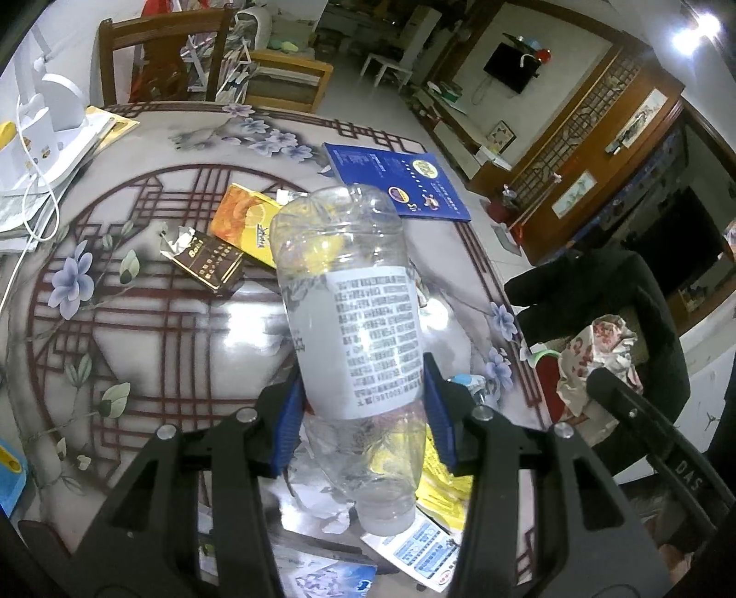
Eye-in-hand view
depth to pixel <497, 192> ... 229 cm
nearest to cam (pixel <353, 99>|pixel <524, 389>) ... Pixel <524, 389>
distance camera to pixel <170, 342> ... 20 cm
